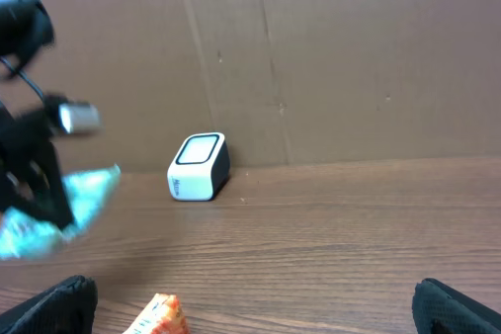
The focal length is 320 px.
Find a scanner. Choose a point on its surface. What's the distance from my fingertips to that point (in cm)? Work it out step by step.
Where the fingertips would meet: pixel (260, 294), depth ≈ 9.5 cm
Scanner: pixel (199, 165), depth ≈ 56.3 cm
Ahead = object depth - fingertip depth = 56.3 - 9.5 = 46.8 cm
Right of the fingertips ≈ -10.8 cm
Down from the fingertips ≈ -5.4 cm
Distance = √(ahead² + right² + down²) = √(46.8² + (-10.8)² + (-5.4)²) = 48.3 cm
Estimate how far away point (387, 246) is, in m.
0.38
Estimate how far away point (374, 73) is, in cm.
53.5
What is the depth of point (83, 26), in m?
0.66
